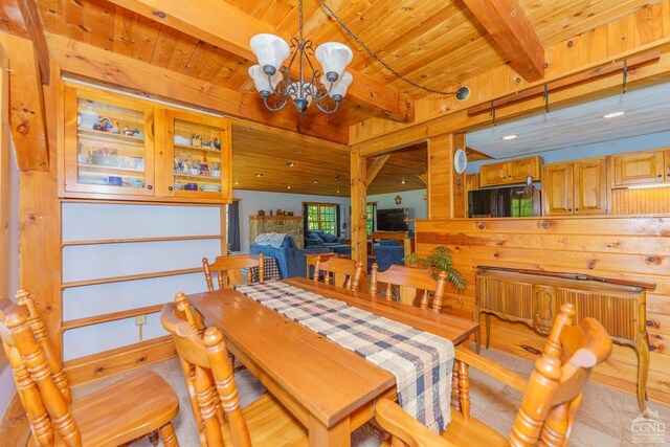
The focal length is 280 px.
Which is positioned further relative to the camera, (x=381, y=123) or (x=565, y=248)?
(x=381, y=123)

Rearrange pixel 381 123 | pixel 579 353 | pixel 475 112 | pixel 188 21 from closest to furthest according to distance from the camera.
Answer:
pixel 579 353 < pixel 188 21 < pixel 475 112 < pixel 381 123

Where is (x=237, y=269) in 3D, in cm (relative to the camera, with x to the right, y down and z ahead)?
(-86, 40, 242)

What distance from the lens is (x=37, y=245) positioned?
187cm

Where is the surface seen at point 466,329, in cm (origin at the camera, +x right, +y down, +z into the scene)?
(57, 46, 118)

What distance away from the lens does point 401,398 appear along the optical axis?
0.86 meters

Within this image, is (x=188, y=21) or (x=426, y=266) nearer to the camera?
(x=188, y=21)

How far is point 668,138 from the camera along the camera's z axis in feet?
11.3

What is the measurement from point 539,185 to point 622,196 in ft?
3.26

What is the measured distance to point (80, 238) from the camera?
84.8 inches

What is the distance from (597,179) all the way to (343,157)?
361 cm

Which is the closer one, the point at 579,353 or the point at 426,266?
the point at 579,353

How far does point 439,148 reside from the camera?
288 cm

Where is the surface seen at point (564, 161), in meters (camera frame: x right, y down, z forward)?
(3.47, -0.93, 4.15)

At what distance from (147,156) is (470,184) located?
5.05 m

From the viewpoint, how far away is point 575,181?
13.0ft

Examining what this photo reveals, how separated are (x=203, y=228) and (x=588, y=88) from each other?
3.40m

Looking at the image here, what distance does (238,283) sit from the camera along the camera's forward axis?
2471 millimetres

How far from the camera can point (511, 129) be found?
3.22 metres

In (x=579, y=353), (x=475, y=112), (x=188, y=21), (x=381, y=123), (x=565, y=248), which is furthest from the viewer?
(x=381, y=123)

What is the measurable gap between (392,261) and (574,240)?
3551 mm

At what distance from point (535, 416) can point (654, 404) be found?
2.21 metres

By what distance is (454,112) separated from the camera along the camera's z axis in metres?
2.59
